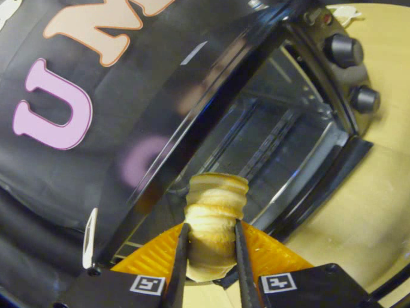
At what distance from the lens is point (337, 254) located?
5.71 inches

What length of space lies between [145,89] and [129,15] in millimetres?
274

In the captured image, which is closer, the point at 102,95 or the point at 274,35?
the point at 274,35

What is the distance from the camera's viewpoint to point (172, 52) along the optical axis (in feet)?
1.601

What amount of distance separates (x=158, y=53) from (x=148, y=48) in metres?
0.035

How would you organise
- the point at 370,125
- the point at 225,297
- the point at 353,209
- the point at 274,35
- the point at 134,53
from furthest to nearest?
the point at 134,53 > the point at 225,297 > the point at 370,125 > the point at 353,209 > the point at 274,35

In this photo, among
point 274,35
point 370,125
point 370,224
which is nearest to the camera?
point 274,35

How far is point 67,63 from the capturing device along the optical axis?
0.402m

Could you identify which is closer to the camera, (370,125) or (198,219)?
(198,219)

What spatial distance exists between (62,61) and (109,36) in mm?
162

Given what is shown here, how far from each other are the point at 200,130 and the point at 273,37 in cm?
8.6

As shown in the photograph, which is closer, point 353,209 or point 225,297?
point 353,209

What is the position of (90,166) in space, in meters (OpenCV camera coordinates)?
(-0.384, 0.052, 0.580)

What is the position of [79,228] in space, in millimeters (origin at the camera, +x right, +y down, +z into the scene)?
(-551, 373, 663)

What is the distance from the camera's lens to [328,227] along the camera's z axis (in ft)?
0.559

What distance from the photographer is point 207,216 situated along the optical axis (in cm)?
12.2

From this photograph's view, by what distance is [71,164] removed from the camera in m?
0.553

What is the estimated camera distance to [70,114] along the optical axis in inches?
18.90

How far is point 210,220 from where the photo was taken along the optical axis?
12.0 cm

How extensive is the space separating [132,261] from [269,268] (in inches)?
2.69

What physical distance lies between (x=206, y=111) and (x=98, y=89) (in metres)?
0.513

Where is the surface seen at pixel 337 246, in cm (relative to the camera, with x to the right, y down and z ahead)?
(13.8, 11.5, 14.9)

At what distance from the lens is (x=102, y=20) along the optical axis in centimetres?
36.7
